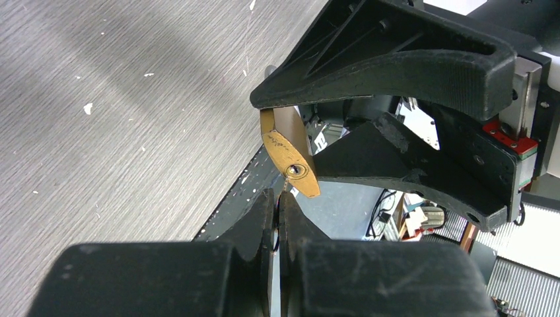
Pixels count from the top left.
Tell which is farther away: the spot at (x=480, y=257) or the spot at (x=455, y=95). Reply in plain English.
Probably the spot at (x=480, y=257).
What's the distance to the spot at (x=278, y=185) from the camera position? (Unit: inches) A rough figure will do. Reply in plain English.
It's roughly 18 inches from the lens.
Say which is more distant from the camera: the spot at (x=338, y=114) or the spot at (x=83, y=15). Reply in plain English.
The spot at (x=338, y=114) is farther.
Which is the more distant of the spot at (x=267, y=74) and the spot at (x=399, y=92)? Reply in plain English.
The spot at (x=267, y=74), by depth.
Please estimate how far the spot at (x=278, y=185) lies from the spot at (x=83, y=15). (Unit: inches) A rough figure will do. Reply in plain English.
About 13 inches.
